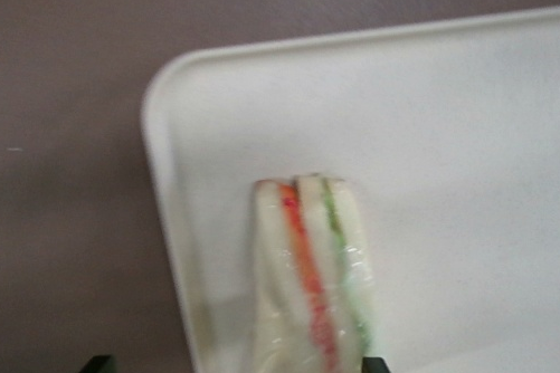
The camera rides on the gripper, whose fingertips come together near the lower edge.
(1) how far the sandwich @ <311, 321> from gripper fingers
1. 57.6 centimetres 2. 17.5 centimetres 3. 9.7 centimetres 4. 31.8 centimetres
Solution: 3
